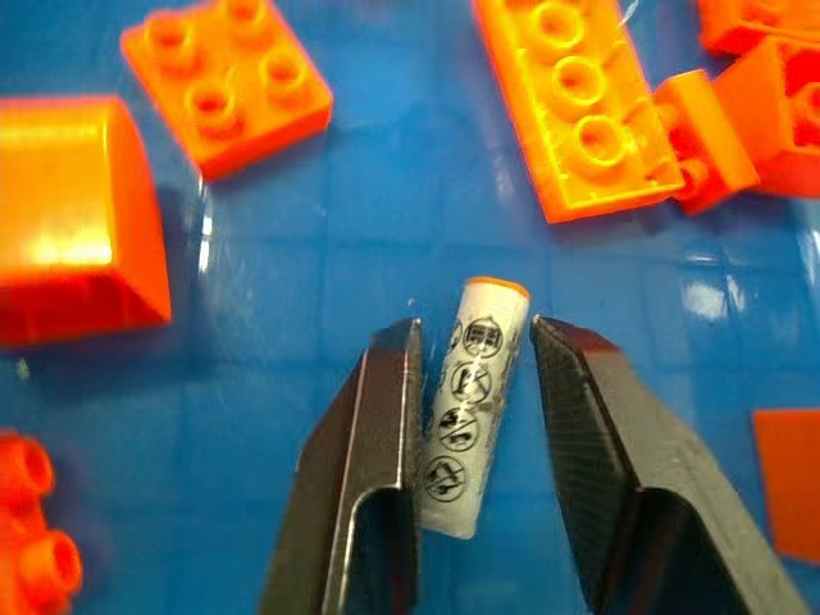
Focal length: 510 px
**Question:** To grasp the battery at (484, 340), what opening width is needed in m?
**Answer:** 0.013 m

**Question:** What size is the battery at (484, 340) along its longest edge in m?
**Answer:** 0.049 m

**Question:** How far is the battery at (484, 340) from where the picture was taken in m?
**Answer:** 0.097 m

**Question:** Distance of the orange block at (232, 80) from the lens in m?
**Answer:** 0.103 m

